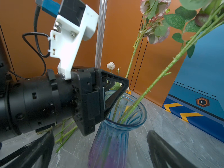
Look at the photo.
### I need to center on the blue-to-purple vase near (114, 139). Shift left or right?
My answer: right.

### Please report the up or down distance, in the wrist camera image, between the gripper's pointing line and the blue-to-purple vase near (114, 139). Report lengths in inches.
I'd say 3.6 in down.

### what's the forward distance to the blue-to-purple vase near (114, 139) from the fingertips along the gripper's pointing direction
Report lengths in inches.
2.1 in ahead.

